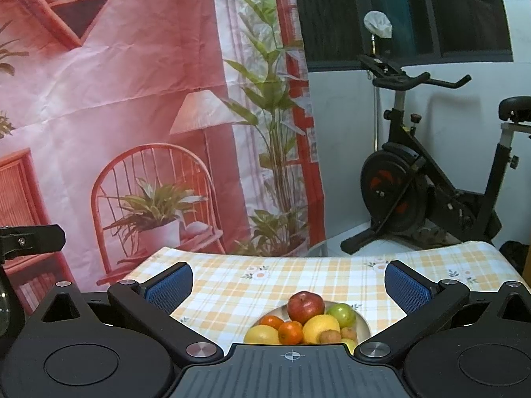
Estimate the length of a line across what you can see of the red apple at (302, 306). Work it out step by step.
Physical size: about 5.9 cm
Endpoints: (288, 315), (321, 297)
Apparent size = sqrt((321 - 288)^2 + (315 - 297)^2) = 38 px
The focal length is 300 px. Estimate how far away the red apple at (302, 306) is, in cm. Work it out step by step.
Distance = focal length * physical size / apparent size = 300 * 5.9 / 38 = 46.6 cm
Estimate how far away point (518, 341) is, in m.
0.048
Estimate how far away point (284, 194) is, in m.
1.151
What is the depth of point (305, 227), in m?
1.253
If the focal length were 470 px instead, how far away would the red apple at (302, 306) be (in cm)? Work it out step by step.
Distance = focal length * physical size / apparent size = 470 * 5.9 / 38 = 73.0 cm
